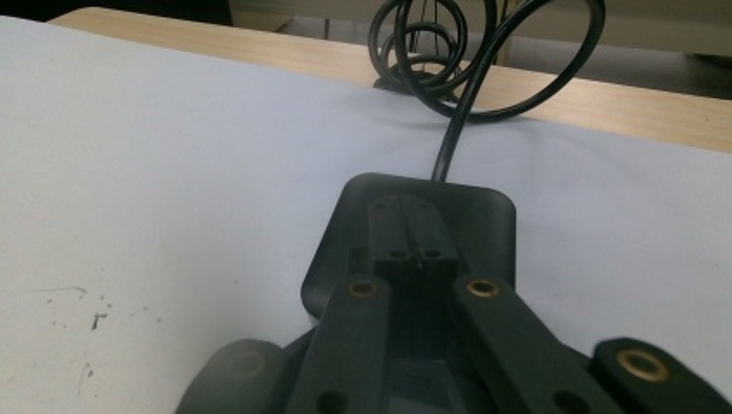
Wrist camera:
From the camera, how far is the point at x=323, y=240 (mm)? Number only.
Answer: 114
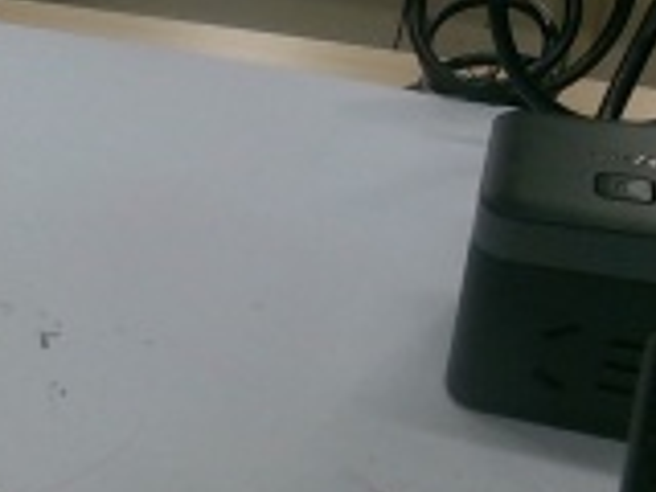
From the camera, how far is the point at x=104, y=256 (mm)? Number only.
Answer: 281
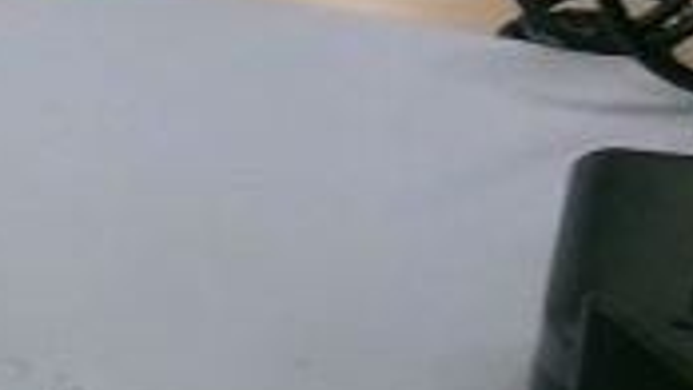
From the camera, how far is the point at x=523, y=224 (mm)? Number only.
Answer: 265
